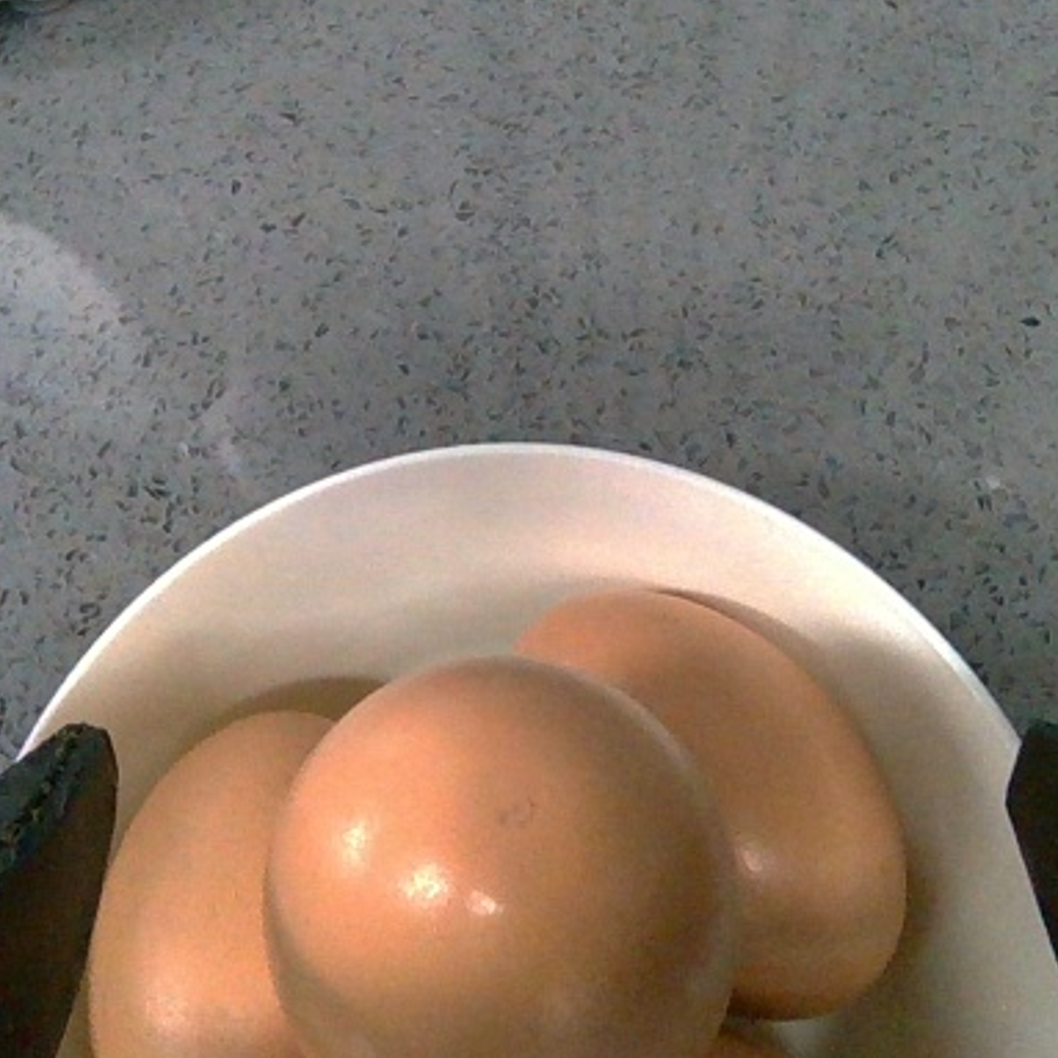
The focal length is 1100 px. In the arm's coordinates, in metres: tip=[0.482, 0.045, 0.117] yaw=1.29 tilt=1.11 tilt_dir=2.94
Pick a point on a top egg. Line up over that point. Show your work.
Top egg: pixel (498, 912)
Where the gripper would land: (542, 757)
Gap right in the image: about -0.003 m
Gap up in the image: about -0.018 m
Image right, in the arm's axes = (cos(yaw), sin(yaw)) = (cos(1.29), sin(1.29)) = (0.277, 0.961)
Image up, in the arm's axes = (-sin(yaw), cos(yaw)) = (-0.961, 0.277)
Move = gap right * image right + gap up * image up = -0.003 * (0.277, 0.961) + (-0.018) * (-0.961, 0.277) = (0.016, -0.008) m
Target = tip + move = (0.482, 0.045) + (0.016, -0.008) = (0.498, 0.037) m
Length of the move = sqrt(0.016^2 + (-0.008)^2) = 0.018 m
Already lined up (within 0.02 m)? 0.018 < 0.02, so yes
